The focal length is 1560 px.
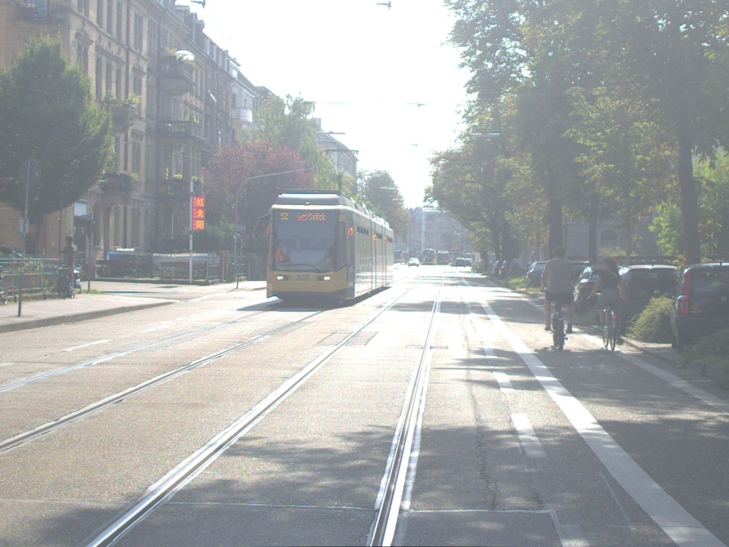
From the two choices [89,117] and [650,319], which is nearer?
[650,319]

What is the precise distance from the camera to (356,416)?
1498 centimetres

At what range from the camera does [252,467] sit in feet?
37.4

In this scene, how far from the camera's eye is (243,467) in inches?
447

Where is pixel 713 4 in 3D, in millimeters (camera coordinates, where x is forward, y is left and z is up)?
(28461, -6369, 4875)

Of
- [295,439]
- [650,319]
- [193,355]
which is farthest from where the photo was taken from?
[650,319]

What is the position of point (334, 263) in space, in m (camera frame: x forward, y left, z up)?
(45.44, 0.87, 0.28)

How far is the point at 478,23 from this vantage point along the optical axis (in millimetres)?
60820

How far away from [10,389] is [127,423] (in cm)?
394

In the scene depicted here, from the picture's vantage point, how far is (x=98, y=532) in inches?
338

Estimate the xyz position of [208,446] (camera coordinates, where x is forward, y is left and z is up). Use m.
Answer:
(12.63, 1.26, -1.38)

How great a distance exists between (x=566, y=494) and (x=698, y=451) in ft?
9.26

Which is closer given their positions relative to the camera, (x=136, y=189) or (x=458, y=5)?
(x=458, y=5)

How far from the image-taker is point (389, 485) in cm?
1061

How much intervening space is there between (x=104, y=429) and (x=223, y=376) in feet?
19.7

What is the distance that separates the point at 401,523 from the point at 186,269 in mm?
69877

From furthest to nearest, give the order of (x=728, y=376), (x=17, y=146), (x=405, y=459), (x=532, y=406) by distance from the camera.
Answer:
(x=17, y=146)
(x=728, y=376)
(x=532, y=406)
(x=405, y=459)

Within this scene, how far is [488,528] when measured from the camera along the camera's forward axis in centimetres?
887

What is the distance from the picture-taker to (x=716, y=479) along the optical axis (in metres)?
11.1

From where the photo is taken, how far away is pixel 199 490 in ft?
33.7

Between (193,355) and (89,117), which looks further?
(89,117)

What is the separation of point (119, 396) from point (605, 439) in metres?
5.72

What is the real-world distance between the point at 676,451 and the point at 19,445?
5.33m
